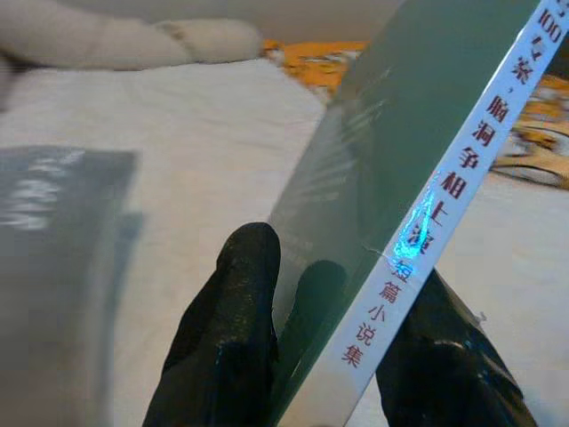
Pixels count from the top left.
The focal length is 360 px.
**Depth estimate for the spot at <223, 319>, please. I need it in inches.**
Estimated at 2.5 inches.

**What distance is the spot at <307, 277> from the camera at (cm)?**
That's 9.7 centimeters.

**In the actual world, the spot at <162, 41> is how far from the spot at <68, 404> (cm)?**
Estimated: 106.2 centimeters.

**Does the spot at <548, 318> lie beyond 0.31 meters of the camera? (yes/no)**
Yes

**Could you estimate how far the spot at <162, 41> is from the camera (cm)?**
103.8 centimeters or so.

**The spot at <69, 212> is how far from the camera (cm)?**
I'd say 28.9 centimeters.

